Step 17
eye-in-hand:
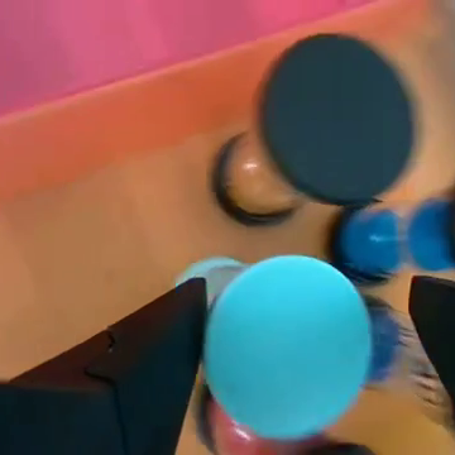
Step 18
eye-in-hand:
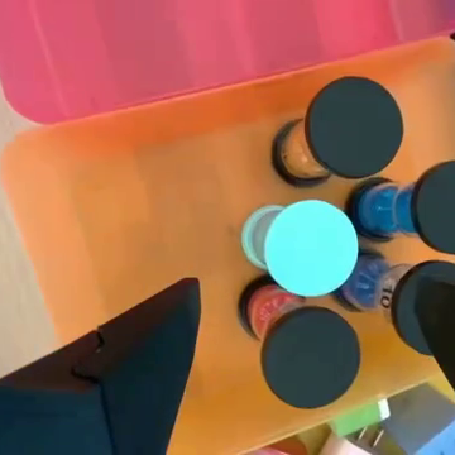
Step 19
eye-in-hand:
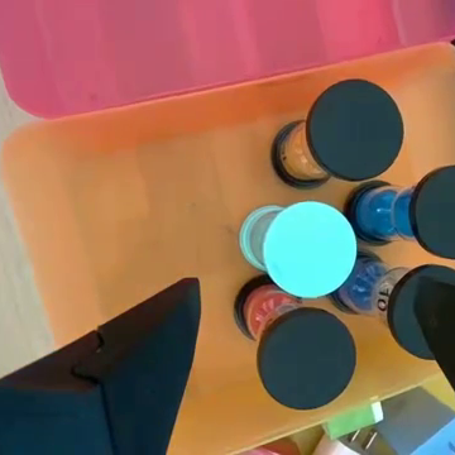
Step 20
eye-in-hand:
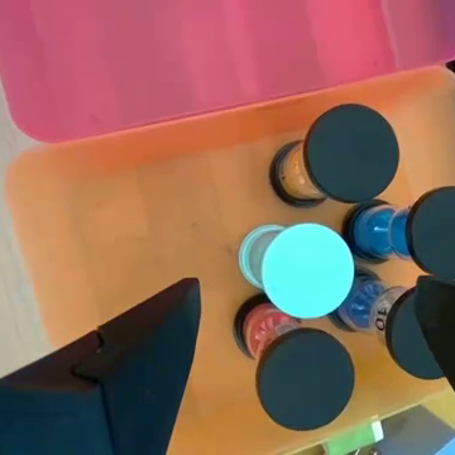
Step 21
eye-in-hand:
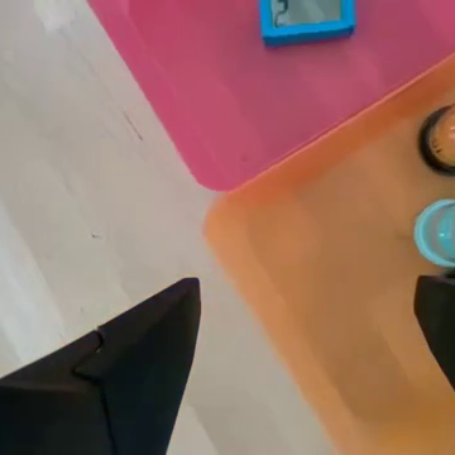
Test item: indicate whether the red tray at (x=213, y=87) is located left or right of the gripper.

left

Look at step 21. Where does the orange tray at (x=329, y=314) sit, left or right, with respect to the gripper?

right

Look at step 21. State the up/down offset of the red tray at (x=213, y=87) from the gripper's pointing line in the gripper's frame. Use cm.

up 4.6 cm

